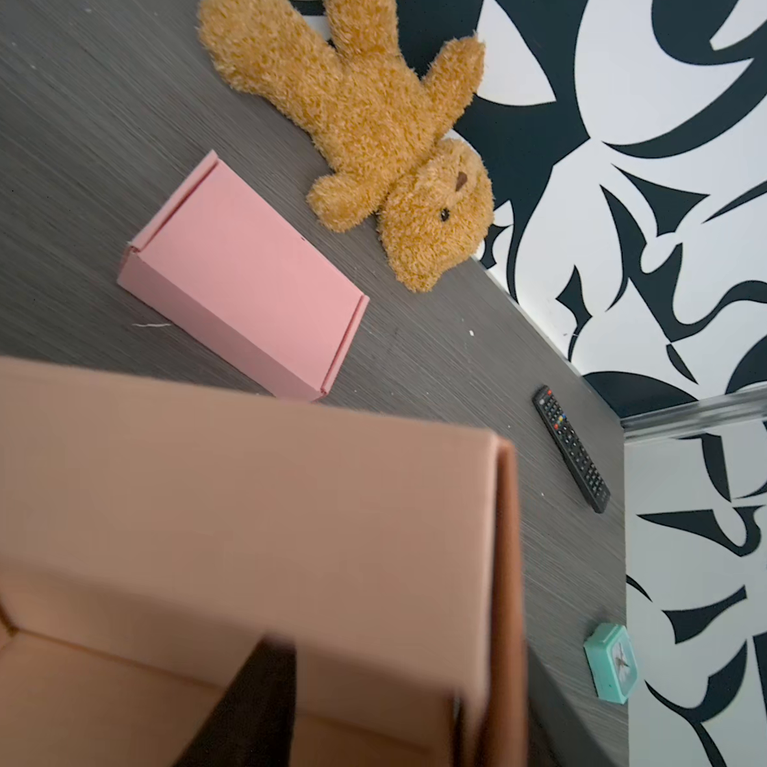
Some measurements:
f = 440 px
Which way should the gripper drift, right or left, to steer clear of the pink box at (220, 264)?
right
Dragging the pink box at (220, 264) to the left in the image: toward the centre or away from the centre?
away from the centre
